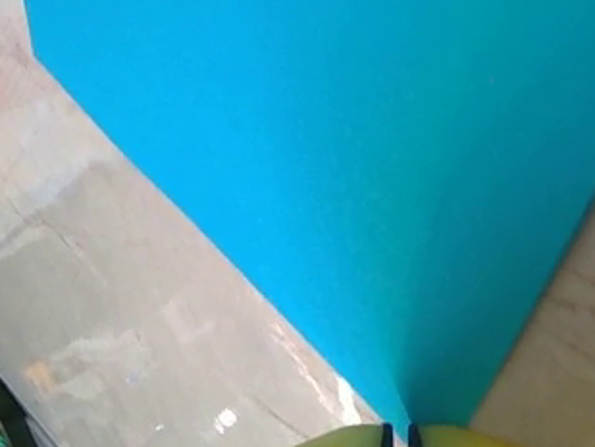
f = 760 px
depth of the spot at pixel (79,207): The camera is separated from the spot at pixel (79,207) by 0.157 m.
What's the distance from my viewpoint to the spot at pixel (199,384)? Looking through the camera, the spot at pixel (199,384) is about 0.152 m away.
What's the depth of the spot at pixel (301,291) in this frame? As far as I can tell, the spot at pixel (301,291) is 0.101 m from the camera.
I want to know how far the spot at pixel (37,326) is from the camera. The spot at pixel (37,326) is at a depth of 0.244 m.
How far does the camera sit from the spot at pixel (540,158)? The spot at pixel (540,158) sits 0.059 m from the camera.
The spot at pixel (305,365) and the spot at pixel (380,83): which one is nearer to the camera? Of the spot at pixel (305,365) and the spot at pixel (380,83), the shallower in depth is the spot at pixel (380,83).
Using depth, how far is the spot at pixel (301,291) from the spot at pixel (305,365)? The 3D distance between the spot at pixel (301,291) and the spot at pixel (305,365) comes to 0.016 m.
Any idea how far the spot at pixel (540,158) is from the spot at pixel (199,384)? The distance from the spot at pixel (540,158) to the spot at pixel (199,384) is 0.107 m.
